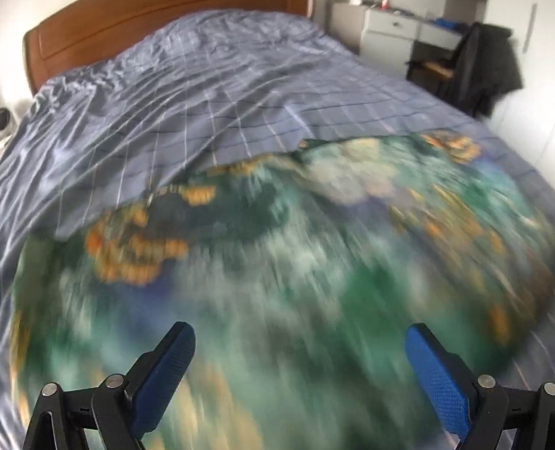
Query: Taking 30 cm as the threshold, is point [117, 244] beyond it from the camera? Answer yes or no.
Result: No.
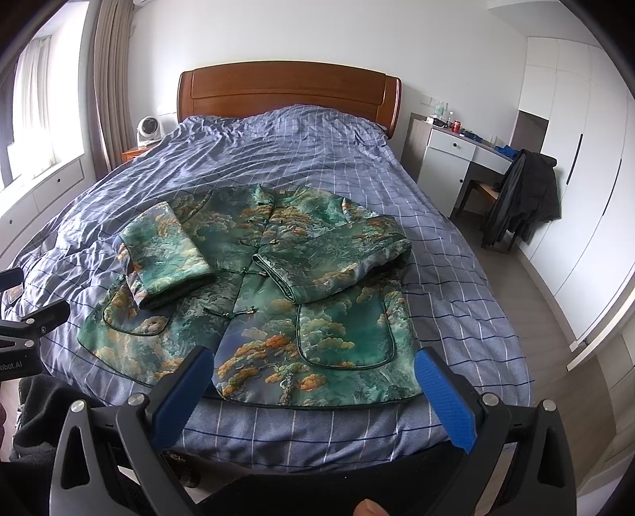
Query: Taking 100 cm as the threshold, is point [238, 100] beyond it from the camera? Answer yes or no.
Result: Yes.
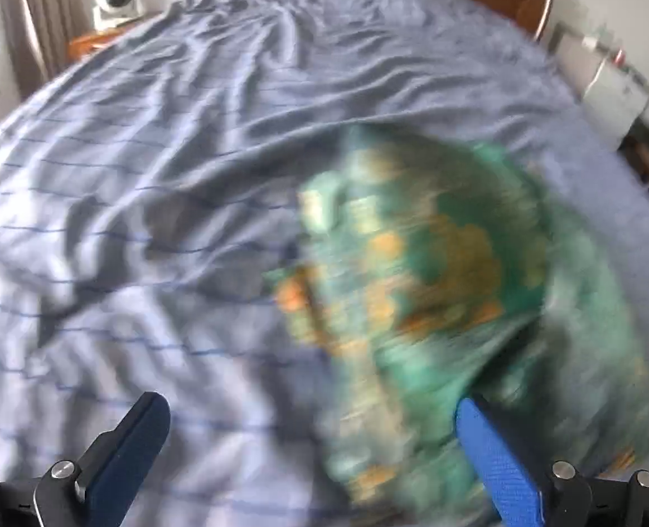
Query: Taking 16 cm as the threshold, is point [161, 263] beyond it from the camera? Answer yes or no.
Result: Yes.
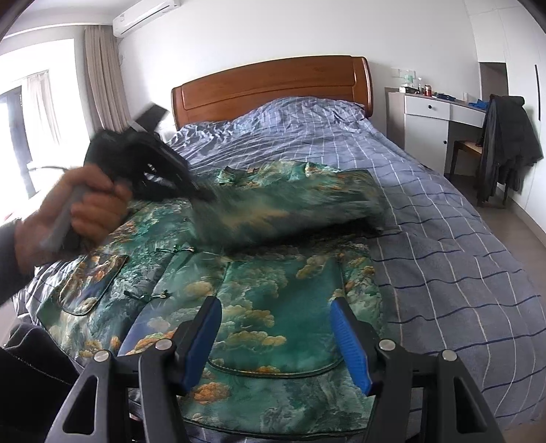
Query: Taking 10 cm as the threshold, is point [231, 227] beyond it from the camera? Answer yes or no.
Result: Yes.
